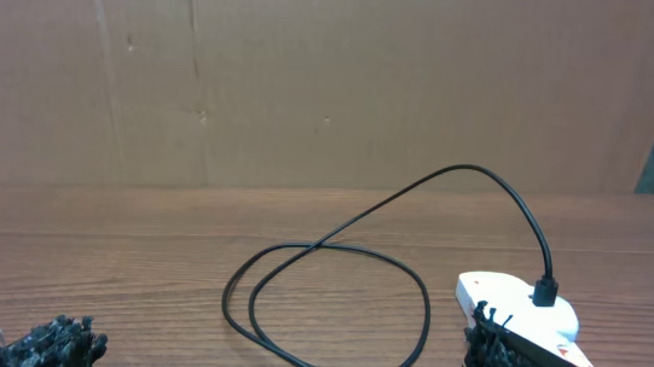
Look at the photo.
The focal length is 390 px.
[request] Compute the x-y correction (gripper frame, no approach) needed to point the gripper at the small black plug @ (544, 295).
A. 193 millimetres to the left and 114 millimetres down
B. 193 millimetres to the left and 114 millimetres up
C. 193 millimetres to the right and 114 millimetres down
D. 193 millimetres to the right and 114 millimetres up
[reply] C
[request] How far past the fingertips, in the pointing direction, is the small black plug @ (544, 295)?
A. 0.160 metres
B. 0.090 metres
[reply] A
